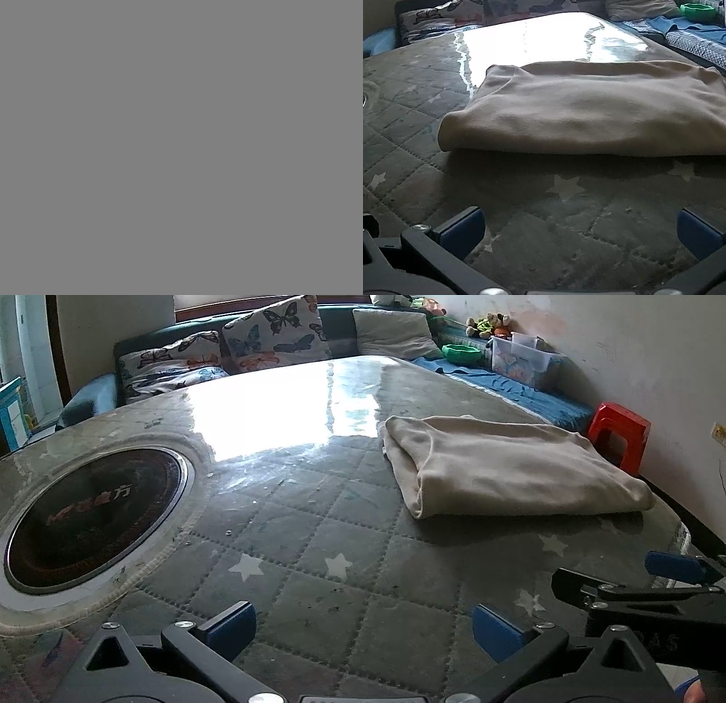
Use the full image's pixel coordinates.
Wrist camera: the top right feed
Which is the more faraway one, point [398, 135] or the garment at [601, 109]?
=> Point [398, 135].
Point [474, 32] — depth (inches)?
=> 24.5 inches.
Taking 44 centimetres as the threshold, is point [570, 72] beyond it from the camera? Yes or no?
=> No.
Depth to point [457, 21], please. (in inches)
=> 69.8 inches.
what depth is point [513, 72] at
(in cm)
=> 31.5 centimetres.
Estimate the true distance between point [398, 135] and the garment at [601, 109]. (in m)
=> 0.206 metres.
